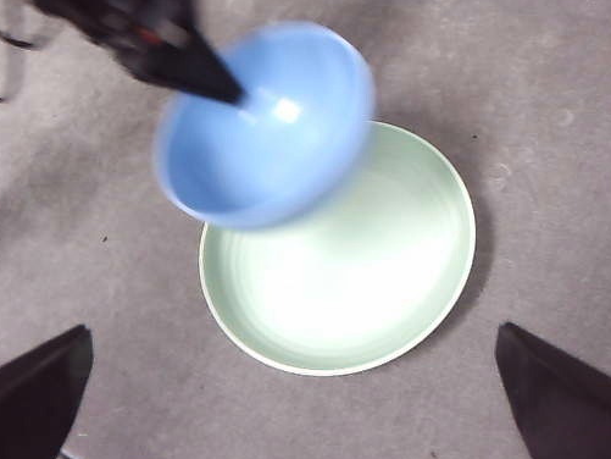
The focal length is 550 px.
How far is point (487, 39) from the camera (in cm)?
46.4
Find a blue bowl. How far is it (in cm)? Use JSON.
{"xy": [248, 165], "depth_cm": 36.6}
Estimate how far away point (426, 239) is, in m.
0.39
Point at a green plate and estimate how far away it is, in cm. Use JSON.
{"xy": [328, 293], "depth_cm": 39.2}
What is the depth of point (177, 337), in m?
0.41
